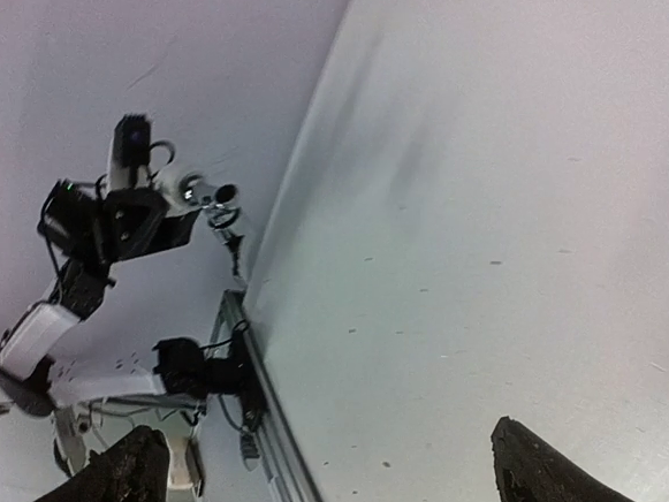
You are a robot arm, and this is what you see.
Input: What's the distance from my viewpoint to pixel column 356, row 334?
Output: 419 mm
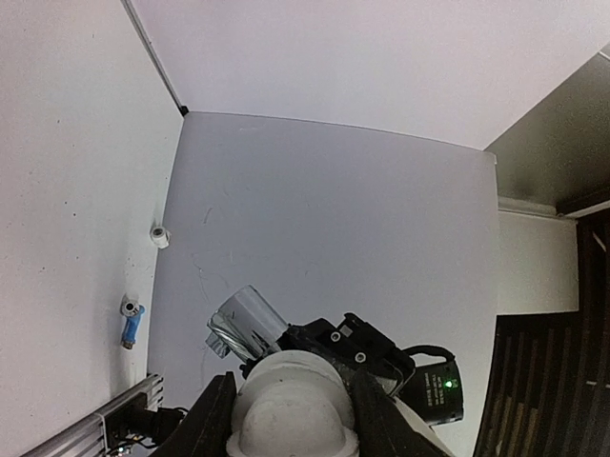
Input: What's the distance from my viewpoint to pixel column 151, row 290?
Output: 736 mm
